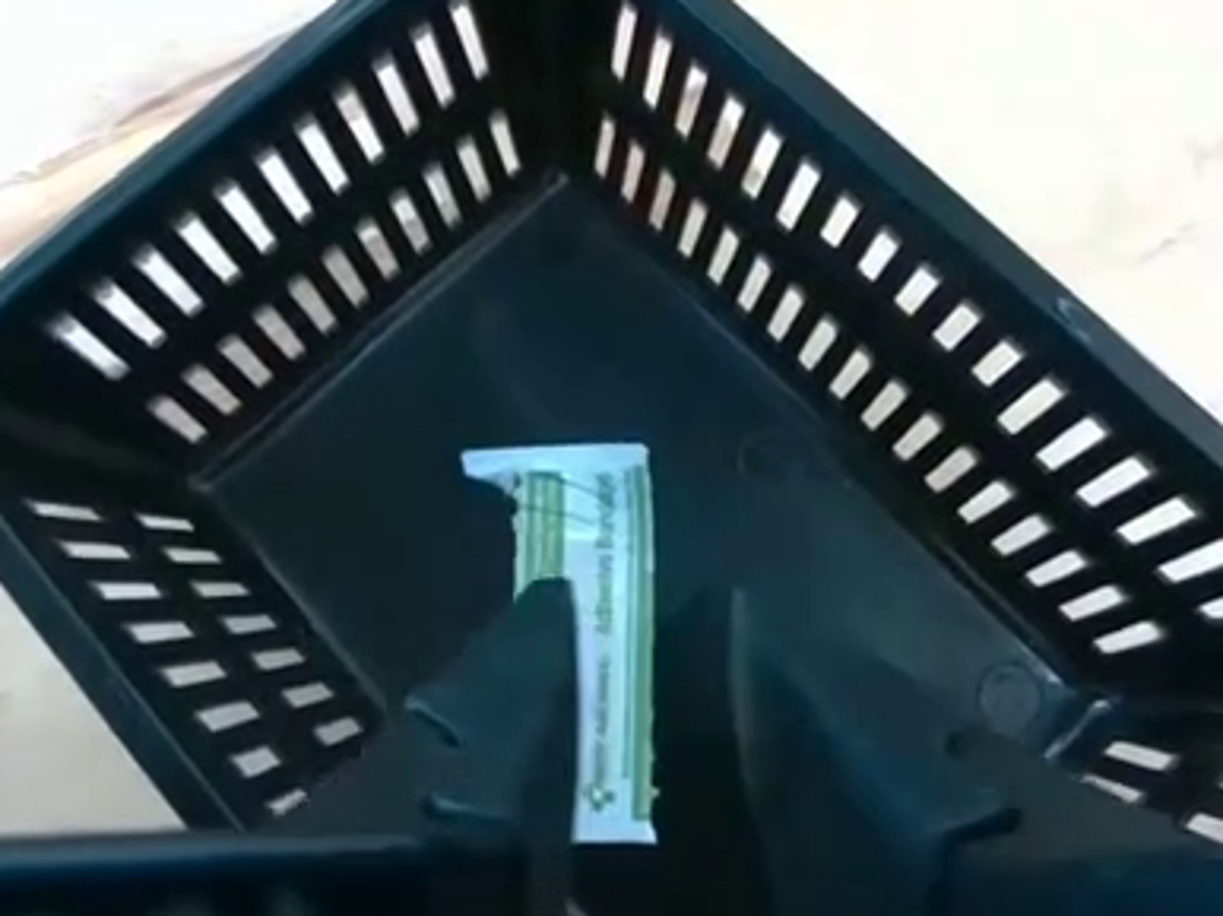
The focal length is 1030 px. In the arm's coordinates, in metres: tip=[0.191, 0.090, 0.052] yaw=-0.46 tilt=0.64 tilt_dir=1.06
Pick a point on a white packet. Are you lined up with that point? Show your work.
White packet: pixel (575, 486)
Going straight down, the gripper lands at: (629, 668)
Gap right in the image: about -0.008 m
Gap up in the image: about 0.028 m
Image right, in the arm's axes = (cos(yaw), sin(yaw)) = (cos(-0.46), sin(-0.46)) = (0.896, -0.444)
Image up, in the arm's axes = (-sin(yaw), cos(yaw)) = (0.444, 0.896)
Move = gap right * image right + gap up * image up = -0.008 * (0.896, -0.444) + 0.028 * (0.444, 0.896) = (0.005, 0.029) m
New position = tip + move = (0.191, 0.090) + (0.005, 0.029) = (0.196, 0.119) m
Length of the move = sqrt(0.005^2 + 0.029^2) = 0.029 m
Lined up (within 0.02 m)? 0.029 >= 0.02, so no
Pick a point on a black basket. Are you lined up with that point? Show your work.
Black basket: pixel (533, 223)
Going straight down, the gripper lands at: (629, 668)
Gap right in the image: about -0.015 m
Gap up in the image: about 0.076 m
Image right, in the arm's axes = (cos(yaw), sin(yaw)) = (cos(-0.46), sin(-0.46)) = (0.896, -0.444)
Image up, in the arm's axes = (-sin(yaw), cos(yaw)) = (0.444, 0.896)
Move = gap right * image right + gap up * image up = -0.015 * (0.896, -0.444) + 0.076 * (0.444, 0.896) = (0.020, 0.075) m
New position = tip + move = (0.191, 0.090) + (0.020, 0.075) = (0.211, 0.165) m
Length of the move = sqrt(0.020^2 + 0.075^2) = 0.078 m
Lined up (within 0.02 m)? 0.078 >= 0.02, so no
